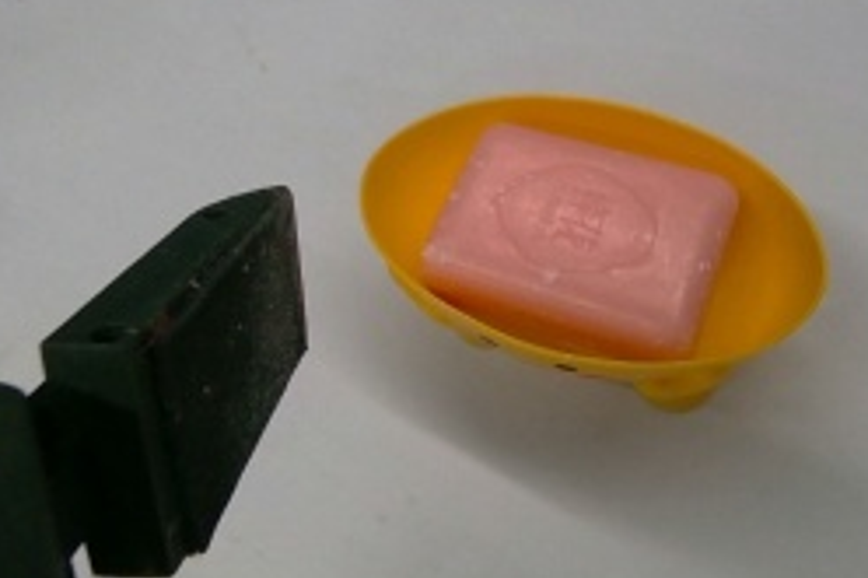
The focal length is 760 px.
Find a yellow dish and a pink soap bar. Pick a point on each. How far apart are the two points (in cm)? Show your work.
Yellow dish: pixel (775, 264), depth ≈ 19.8 cm
Pink soap bar: pixel (575, 246), depth ≈ 19.7 cm
Difference across the image ≈ 5.2 cm
Depth difference = 19.8 - 19.7 = 0.1 cm
Total distance = sqrt(difference across the image^2 + depth difference^2) = sqrt(5.2^2 + 0.1^2) = 5.2 cm
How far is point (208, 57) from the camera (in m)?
0.336
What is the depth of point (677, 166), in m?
0.204
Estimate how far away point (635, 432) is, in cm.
22.4
